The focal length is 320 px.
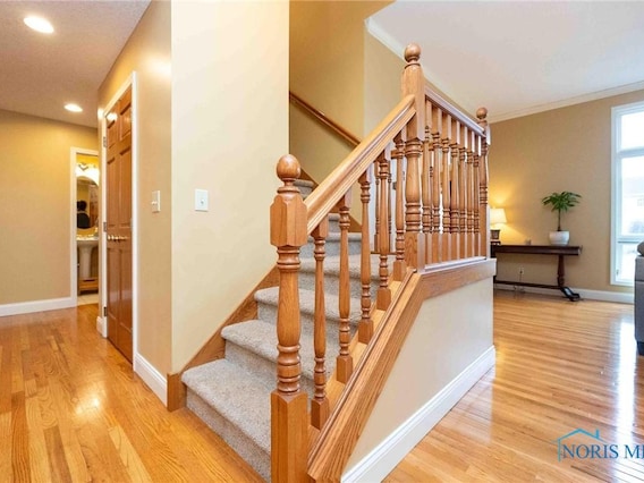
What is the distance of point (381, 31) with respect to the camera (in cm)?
333

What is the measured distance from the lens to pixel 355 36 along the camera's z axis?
3212 millimetres

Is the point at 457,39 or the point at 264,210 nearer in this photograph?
the point at 264,210

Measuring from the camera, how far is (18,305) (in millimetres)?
3764

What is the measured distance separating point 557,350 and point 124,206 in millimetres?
3522

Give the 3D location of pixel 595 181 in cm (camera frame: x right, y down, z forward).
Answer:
(381, -83, 458)

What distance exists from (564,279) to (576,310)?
3.02ft

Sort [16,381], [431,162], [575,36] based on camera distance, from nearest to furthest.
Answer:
[431,162]
[16,381]
[575,36]

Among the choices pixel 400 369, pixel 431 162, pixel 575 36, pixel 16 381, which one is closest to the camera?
pixel 400 369

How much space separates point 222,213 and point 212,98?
675 mm

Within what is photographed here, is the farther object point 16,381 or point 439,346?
point 16,381

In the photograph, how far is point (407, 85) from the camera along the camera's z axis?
58.7 inches

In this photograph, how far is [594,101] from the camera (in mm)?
4596

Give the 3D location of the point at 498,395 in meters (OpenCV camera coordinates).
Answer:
(1.02, 0.89, 1.89)

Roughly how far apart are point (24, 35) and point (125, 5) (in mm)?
1020

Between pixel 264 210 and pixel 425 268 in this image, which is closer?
pixel 425 268

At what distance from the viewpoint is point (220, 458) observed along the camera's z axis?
1.34 meters

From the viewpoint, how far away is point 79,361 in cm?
236

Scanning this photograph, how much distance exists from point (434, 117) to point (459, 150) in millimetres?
349

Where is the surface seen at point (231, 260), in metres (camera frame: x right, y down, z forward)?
(-0.55, 0.11, 1.96)

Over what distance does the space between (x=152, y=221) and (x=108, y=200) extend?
4.06 ft

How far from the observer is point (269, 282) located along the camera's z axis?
2.13 metres

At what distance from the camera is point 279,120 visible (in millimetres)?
2226
